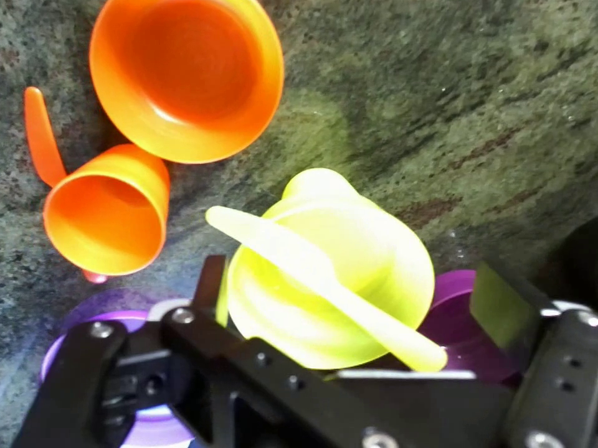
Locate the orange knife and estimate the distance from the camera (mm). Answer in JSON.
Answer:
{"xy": [42, 136], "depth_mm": 334}

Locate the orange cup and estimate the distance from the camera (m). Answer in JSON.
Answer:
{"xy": [109, 211], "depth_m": 0.349}

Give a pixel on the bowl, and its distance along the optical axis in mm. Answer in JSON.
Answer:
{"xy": [189, 143], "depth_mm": 323}

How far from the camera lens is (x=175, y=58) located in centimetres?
31.7

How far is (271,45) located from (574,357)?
0.244 metres

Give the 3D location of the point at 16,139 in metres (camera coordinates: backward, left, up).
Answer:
(-0.337, 0.218, 0.065)

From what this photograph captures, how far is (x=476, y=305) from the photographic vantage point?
16.4cm

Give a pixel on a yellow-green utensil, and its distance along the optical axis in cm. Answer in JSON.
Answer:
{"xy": [322, 283], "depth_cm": 25.7}

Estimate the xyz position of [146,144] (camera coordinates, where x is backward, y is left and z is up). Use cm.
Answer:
(-30.4, 10.4, 5.4)

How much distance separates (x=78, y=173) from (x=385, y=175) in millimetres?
232

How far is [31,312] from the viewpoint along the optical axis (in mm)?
417

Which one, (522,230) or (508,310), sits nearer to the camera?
(508,310)

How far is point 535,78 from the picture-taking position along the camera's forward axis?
0.350 meters

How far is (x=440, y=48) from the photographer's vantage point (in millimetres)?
334

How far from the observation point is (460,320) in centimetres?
42.5

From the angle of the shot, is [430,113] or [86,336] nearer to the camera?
[86,336]

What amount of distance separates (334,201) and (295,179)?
0.394 feet

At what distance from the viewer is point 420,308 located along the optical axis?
27.3 cm

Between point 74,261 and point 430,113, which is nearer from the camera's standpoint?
point 74,261

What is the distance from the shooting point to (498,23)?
33.0 cm

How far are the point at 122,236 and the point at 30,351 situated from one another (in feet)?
0.692
